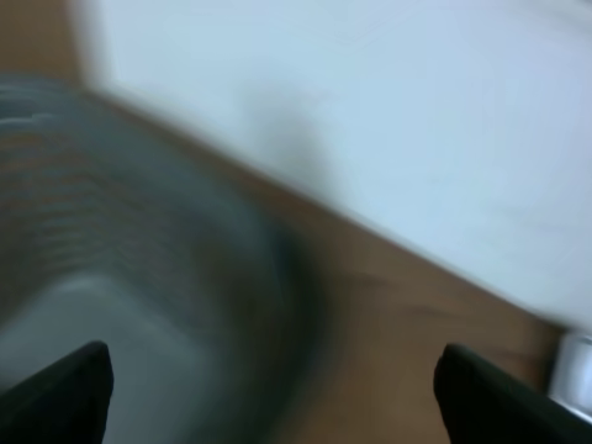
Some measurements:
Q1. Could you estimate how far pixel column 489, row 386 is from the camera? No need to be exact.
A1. 3 inches

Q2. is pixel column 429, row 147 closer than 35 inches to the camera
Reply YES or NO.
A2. YES

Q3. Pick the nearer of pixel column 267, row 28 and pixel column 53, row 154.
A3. Pixel column 53, row 154

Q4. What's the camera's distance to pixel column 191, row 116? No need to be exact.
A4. 25 inches

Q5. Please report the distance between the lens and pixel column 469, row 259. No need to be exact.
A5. 24 inches

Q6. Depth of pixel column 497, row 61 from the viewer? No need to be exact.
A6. 16 inches

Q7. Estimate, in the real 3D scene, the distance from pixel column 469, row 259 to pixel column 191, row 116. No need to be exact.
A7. 19 inches

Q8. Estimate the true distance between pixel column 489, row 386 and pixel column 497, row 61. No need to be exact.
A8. 16 inches

